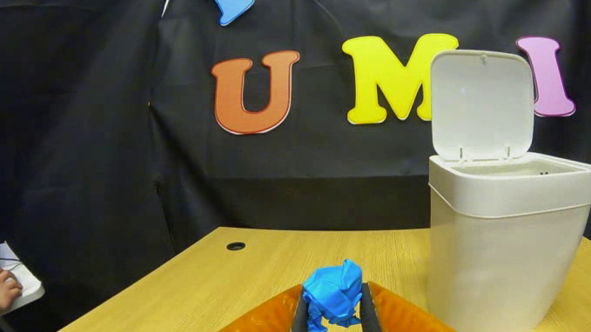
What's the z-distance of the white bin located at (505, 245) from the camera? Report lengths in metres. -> 0.207 metres
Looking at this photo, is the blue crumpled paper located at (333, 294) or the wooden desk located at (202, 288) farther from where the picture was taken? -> the wooden desk
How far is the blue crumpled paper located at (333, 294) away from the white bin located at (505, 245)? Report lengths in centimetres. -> 20.6 centimetres
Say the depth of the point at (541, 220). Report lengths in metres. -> 0.189 metres
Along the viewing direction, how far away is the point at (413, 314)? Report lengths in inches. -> 3.9 inches
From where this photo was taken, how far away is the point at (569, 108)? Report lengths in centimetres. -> 48.3 centimetres
